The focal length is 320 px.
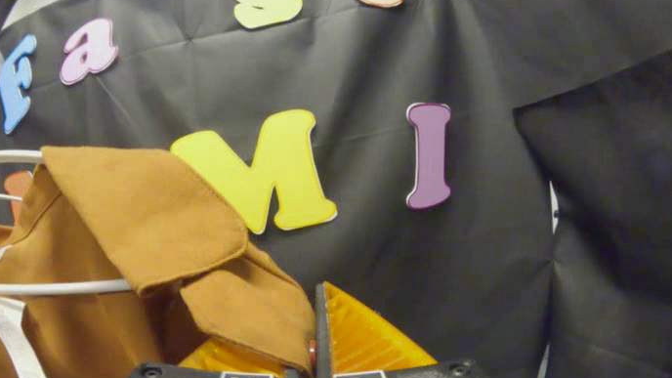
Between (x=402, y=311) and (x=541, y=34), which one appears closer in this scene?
(x=541, y=34)

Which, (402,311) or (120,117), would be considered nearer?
(120,117)

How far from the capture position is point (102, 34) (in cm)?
63.3

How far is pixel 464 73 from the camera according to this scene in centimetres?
77.0

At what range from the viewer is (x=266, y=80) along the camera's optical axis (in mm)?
724

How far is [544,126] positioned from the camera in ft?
2.133

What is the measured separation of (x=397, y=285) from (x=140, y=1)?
1.220m

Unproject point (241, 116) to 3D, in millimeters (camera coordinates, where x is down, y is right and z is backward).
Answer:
(-195, -225, -706)

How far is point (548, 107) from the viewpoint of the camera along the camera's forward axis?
0.621m

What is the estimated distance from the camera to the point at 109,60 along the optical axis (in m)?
0.643

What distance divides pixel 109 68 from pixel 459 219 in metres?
1.079

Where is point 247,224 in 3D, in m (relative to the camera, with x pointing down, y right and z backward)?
(0.094, -0.201, -0.695)

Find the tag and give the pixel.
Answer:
(15, 343)

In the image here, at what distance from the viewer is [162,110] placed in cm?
67.5

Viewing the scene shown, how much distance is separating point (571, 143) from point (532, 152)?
0.496 feet

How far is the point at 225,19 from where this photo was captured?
0.711m

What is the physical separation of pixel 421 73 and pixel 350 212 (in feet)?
1.464

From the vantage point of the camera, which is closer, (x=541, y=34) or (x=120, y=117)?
(x=541, y=34)
